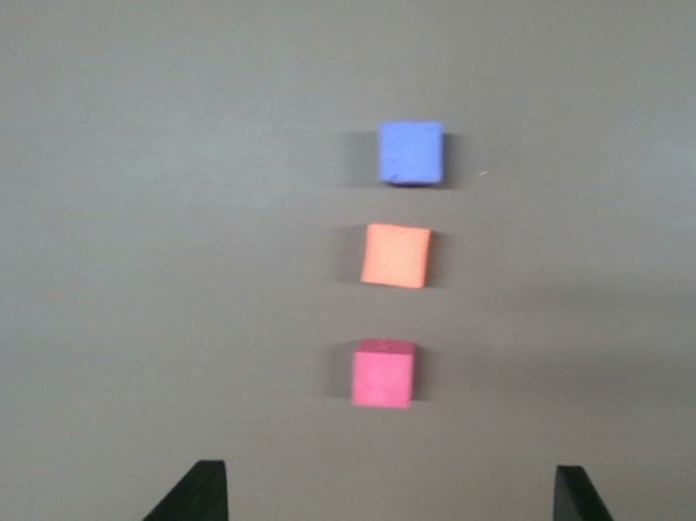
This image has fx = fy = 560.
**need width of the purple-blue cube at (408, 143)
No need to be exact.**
The width of the purple-blue cube at (408, 143) is 6 cm.

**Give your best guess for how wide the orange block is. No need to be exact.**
Side to side, the width of the orange block is about 6 cm.

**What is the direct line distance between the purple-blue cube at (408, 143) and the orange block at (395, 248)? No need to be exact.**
The 3D distance between the purple-blue cube at (408, 143) and the orange block at (395, 248) comes to 11 cm.

